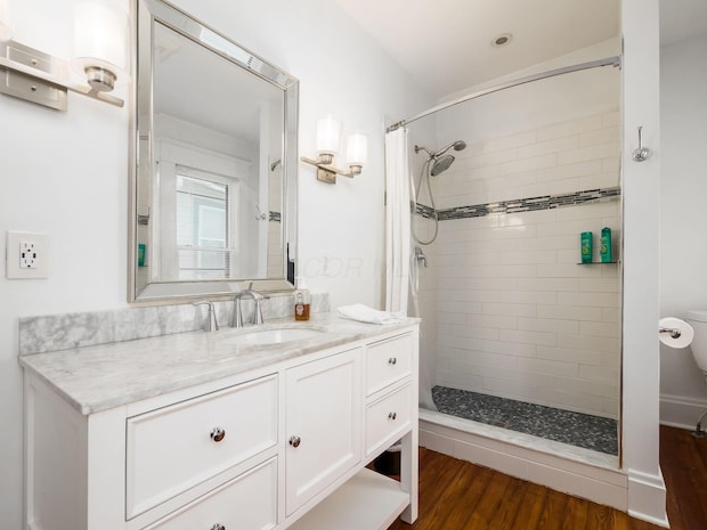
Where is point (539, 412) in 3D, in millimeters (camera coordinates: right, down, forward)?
(1322, 1045, 2439)

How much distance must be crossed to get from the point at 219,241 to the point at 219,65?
27.7 inches

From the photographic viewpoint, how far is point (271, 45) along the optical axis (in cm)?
161

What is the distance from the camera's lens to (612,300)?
2.33 m

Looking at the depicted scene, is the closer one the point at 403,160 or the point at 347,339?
the point at 347,339

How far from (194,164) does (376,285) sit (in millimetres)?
1336

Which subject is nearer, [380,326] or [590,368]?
[380,326]

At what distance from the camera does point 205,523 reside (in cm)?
76

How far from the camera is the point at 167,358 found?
33.6 inches

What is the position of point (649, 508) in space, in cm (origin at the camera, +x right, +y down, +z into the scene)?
(128, 106, 148)

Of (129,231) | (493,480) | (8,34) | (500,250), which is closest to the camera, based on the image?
(8,34)

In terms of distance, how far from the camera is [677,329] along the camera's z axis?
179cm

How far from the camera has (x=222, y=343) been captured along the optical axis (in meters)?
1.06

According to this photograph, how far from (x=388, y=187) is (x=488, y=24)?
1.16m

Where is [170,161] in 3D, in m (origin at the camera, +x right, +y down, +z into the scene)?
(-0.65, -0.37, 1.23)

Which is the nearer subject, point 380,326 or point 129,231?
point 129,231

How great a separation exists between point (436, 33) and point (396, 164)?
87 cm

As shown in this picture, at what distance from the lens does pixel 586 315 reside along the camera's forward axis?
7.90 ft

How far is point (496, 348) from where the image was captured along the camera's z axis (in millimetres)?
2760

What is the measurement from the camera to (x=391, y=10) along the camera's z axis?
2037 mm

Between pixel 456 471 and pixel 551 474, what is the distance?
0.46 m

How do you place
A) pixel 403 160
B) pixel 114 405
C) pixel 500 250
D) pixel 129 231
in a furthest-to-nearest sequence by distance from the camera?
pixel 500 250 → pixel 403 160 → pixel 129 231 → pixel 114 405

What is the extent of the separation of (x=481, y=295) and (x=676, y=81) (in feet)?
6.50
